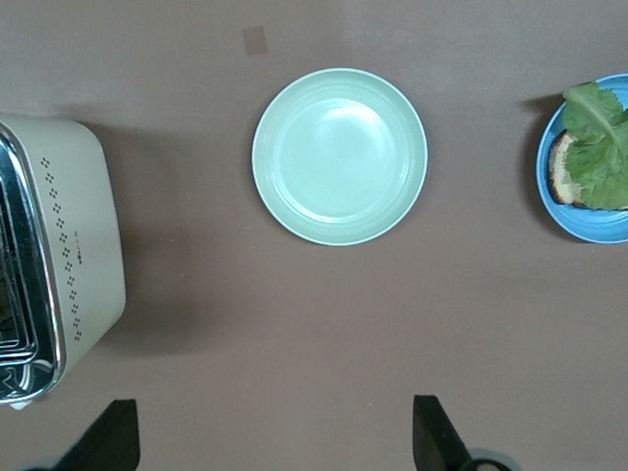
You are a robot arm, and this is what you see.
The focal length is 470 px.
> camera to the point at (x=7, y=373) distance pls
Approximately 15.3 inches.
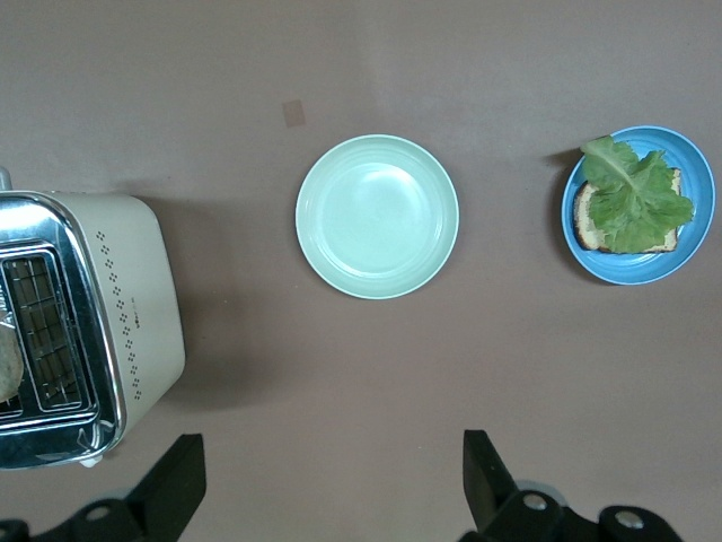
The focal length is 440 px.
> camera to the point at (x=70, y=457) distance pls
Approximately 15.8 inches.
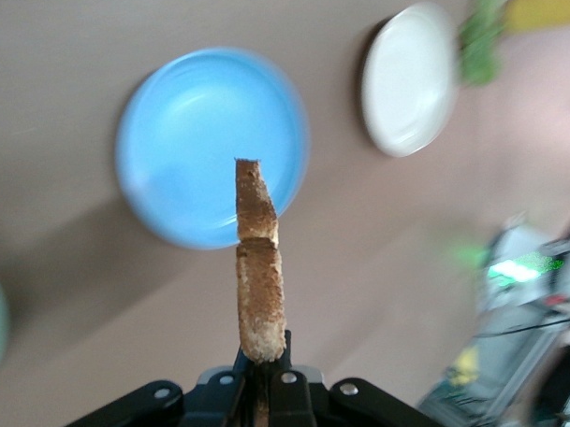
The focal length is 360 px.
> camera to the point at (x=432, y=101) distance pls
Approximately 22.6 inches.
